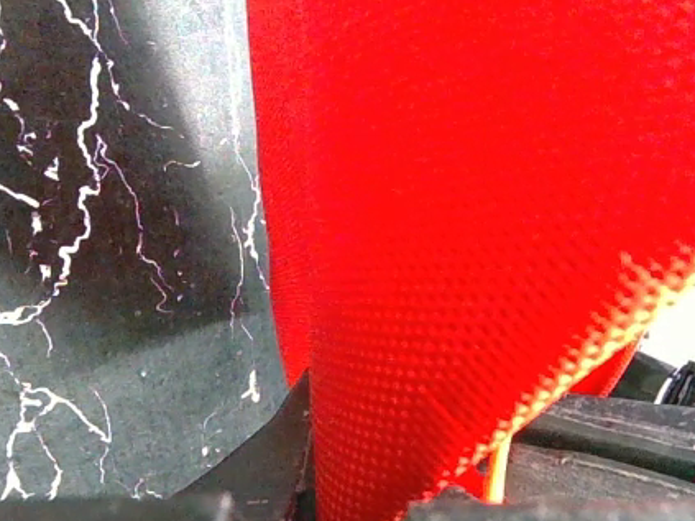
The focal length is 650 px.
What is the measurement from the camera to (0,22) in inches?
6.16

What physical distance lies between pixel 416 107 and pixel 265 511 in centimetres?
4.7

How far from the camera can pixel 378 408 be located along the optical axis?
0.071m

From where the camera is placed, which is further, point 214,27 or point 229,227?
point 229,227

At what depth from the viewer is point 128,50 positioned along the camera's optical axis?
0.181 m

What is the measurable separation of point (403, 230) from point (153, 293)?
0.159 m

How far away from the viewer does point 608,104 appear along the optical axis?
5.9 centimetres

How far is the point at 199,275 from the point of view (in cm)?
22.4

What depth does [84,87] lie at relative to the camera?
17.6 centimetres

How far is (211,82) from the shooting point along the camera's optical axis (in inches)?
8.00

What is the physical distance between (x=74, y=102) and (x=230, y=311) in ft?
0.310

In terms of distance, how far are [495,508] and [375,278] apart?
43 millimetres

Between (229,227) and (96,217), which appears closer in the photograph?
(96,217)

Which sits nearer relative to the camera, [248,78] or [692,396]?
[248,78]

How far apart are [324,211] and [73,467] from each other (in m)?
0.176

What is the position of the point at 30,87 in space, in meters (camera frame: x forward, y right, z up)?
(0.166, -0.081, 0.044)

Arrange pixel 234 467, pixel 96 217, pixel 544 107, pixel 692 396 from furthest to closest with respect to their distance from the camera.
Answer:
pixel 692 396
pixel 96 217
pixel 234 467
pixel 544 107

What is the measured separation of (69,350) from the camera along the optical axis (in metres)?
0.198

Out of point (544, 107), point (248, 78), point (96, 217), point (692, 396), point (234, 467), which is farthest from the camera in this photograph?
point (692, 396)

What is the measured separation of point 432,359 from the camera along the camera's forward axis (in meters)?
0.068

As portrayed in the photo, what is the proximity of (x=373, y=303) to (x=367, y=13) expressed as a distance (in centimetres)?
3.3

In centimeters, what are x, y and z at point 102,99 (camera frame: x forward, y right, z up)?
(18.0, -6.8, 4.4)

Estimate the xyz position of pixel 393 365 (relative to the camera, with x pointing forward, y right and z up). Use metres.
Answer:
(0.071, 0.005, -0.012)
